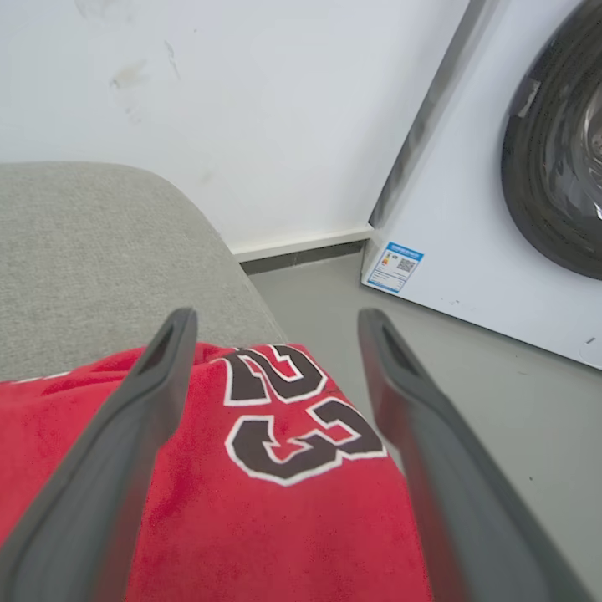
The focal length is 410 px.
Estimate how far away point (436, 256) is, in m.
0.80
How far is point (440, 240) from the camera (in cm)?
77.1
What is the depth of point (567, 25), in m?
0.49
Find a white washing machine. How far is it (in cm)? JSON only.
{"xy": [593, 214], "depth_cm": 62.3}
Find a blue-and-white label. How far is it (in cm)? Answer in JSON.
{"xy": [399, 260], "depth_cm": 82.3}
